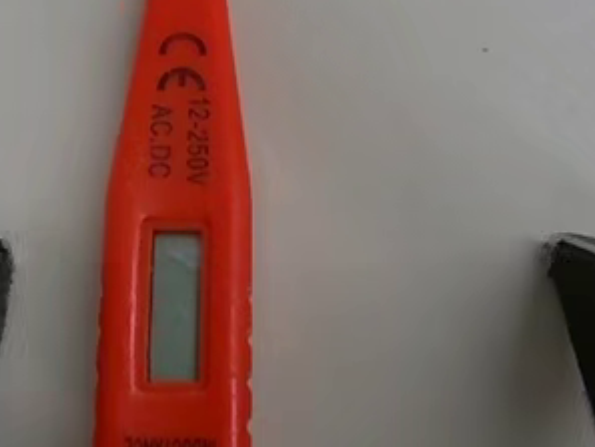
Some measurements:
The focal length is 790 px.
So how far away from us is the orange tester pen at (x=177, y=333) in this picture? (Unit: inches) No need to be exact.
Seen from the camera, the orange tester pen at (x=177, y=333) lies at a depth of 3 in.
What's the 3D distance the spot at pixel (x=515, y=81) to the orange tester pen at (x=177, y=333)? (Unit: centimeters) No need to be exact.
The spot at pixel (x=515, y=81) and the orange tester pen at (x=177, y=333) sit about 5 cm from each other.
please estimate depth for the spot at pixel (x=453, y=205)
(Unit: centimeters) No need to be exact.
The camera is separated from the spot at pixel (x=453, y=205) by 10 cm.
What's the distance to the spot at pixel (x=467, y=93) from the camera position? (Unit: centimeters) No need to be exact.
The spot at pixel (x=467, y=93) sits 10 cm from the camera.
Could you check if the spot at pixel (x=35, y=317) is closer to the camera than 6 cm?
No.
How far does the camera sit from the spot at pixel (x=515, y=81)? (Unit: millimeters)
The camera is separated from the spot at pixel (x=515, y=81) by 104 mm.
